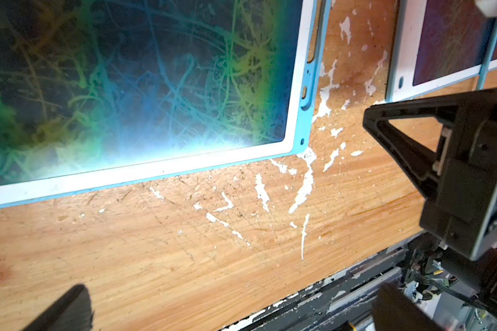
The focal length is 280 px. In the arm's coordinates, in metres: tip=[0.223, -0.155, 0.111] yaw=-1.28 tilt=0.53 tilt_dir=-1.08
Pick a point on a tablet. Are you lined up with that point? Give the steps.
Tablet: pixel (66, 44)
Going straight down, the gripper lands at: (153, 180)
Gap right in the image ~ -0.032 m
Gap up in the image ~ 0.074 m
Image right, in the arm's axes = (cos(yaw), sin(yaw)) = (cos(-1.28), sin(-1.28)) = (0.287, -0.958)
Image up, in the arm's axes = (-sin(yaw), cos(yaw)) = (0.958, 0.287)
Move = gap right * image right + gap up * image up = -0.032 * (0.287, -0.958) + 0.074 * (0.958, 0.287) = (0.062, 0.052) m
New position = tip + move = (0.223, -0.155) + (0.062, 0.052) = (0.285, -0.103) m
Distance to move = sqrt(0.062**2 + 0.052**2) = 0.081 m
Lined up (within 0.02 m)? 0.081 >= 0.02, so no
